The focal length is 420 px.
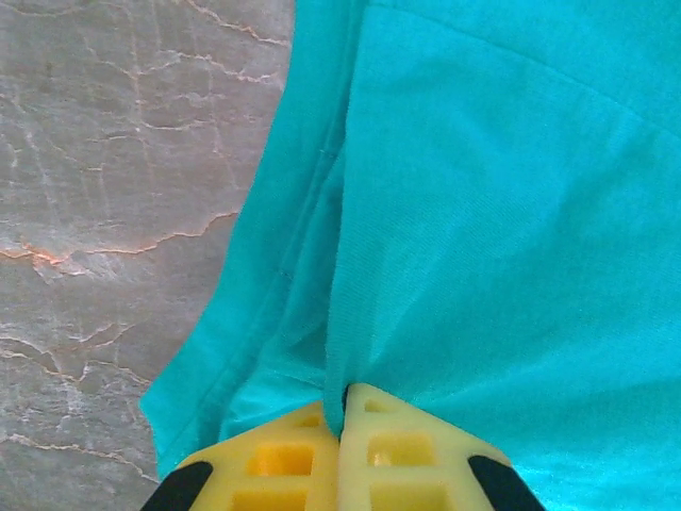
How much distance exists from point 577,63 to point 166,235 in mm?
124

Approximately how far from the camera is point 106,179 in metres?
0.126

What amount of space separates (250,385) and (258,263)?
3.9cm

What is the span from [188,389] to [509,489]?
0.106m

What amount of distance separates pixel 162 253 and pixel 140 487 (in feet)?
0.293

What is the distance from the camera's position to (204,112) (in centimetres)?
11.8

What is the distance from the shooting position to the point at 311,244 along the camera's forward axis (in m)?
0.117

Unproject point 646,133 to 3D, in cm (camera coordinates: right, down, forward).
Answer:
(8.1, -3.2, 10.8)

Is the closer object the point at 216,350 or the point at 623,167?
the point at 623,167

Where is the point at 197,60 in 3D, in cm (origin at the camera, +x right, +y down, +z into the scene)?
(-3.8, -5.4, 11.5)

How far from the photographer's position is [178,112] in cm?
11.9

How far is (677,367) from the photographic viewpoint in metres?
0.117

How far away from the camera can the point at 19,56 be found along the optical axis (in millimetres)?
120

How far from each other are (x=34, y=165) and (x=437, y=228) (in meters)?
0.123

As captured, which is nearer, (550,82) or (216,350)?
(550,82)

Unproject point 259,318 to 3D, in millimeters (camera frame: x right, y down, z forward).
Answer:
(-23, 19, 126)

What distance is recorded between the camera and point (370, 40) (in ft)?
0.351

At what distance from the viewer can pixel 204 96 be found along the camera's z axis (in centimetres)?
11.7

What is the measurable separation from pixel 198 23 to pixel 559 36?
0.095 metres

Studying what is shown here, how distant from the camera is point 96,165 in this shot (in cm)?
12.5
